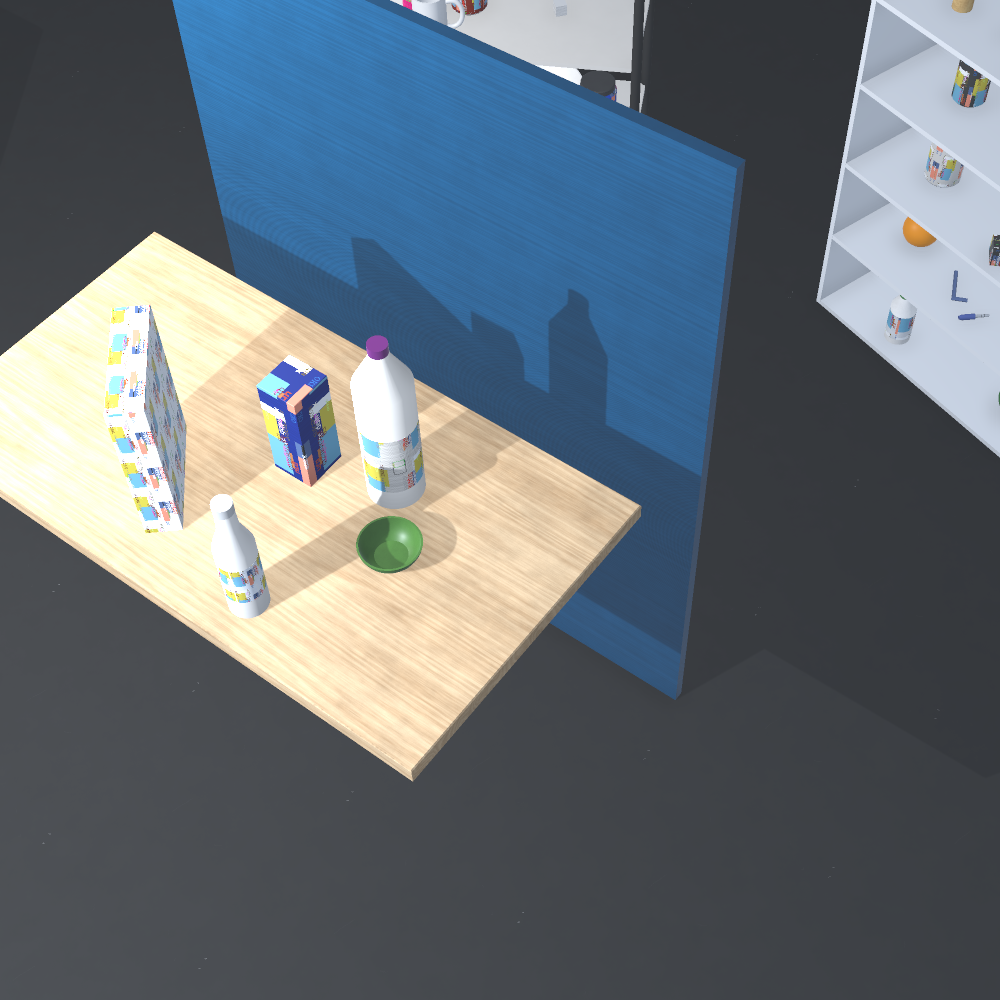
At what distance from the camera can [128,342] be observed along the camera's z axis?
217.5 cm

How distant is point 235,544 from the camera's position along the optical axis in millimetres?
2093

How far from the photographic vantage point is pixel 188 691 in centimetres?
305.8

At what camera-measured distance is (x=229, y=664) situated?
3.092 meters

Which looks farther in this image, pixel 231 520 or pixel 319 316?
pixel 319 316

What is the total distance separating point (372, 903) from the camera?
2.786m

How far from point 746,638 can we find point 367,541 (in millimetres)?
1082

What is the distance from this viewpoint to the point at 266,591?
7.242ft

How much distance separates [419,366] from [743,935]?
3.736 feet

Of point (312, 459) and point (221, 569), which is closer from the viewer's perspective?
point (221, 569)

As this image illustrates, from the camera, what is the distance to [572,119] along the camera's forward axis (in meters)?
2.086

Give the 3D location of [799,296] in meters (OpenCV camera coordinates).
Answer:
(0.692, -0.470, 3.640)

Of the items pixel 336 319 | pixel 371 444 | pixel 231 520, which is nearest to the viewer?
pixel 231 520

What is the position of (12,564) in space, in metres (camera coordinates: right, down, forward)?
(-1.006, 0.133, 3.253)

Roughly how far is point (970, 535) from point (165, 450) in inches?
68.91

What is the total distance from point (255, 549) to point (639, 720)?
1.104m

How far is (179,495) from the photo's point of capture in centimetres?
231.1

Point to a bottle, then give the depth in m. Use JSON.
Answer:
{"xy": [238, 561], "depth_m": 2.108}
